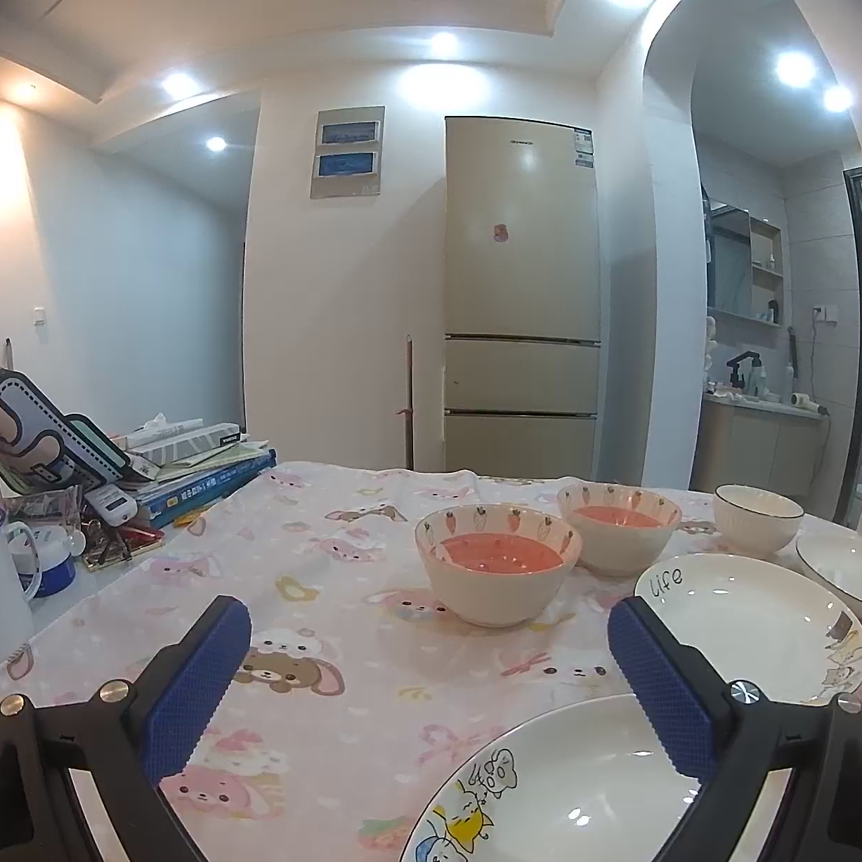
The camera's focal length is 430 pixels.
How wide is the white bowl seen at (491, 597) from the gripper's point of view (millimetres)?
97

Report the point-to-point distance between the cartoon plate seen at (553, 819) and the fridge seen at (522, 201). (Unit: millimetres)
1500

Which of the cartoon plate seen at (553, 819) and the white bowl seen at (491, 597) is at the front, depth-wise?
cartoon plate

How far is the fridge seen at (522, 201) from me, looking through this camera (millimetres)?
1187

